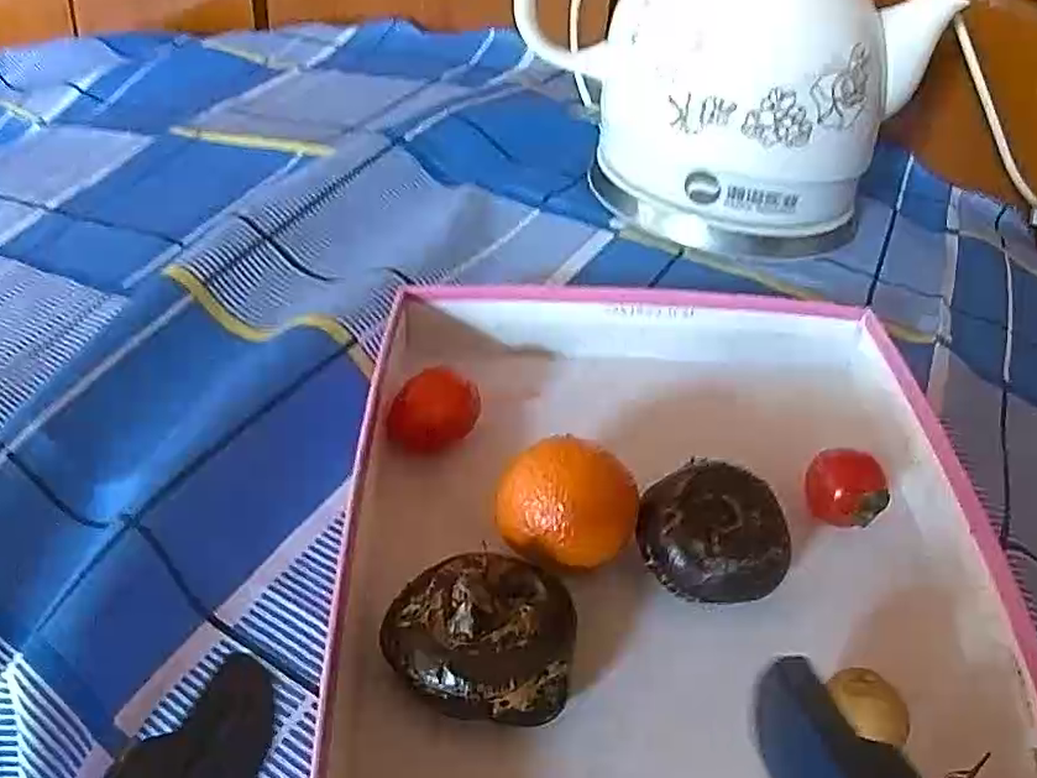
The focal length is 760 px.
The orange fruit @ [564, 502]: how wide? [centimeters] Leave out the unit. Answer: 3.8
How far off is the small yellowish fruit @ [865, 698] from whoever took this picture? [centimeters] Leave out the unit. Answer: 16.7
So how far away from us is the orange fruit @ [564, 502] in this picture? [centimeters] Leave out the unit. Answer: 20.0
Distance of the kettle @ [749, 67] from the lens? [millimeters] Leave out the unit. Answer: 297
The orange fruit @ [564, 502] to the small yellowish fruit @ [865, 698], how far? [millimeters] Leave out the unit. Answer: 94
